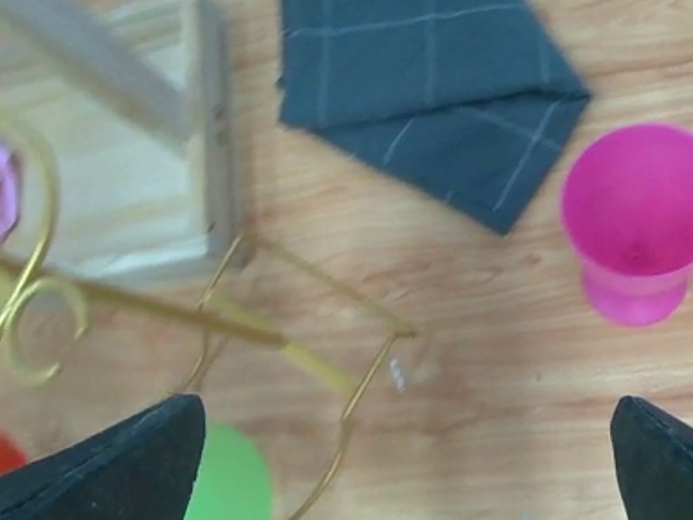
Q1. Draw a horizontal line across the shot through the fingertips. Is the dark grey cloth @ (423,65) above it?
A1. Yes.

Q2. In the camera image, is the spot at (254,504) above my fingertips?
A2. No.

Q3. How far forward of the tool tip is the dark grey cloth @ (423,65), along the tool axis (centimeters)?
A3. Looks like 42 cm.

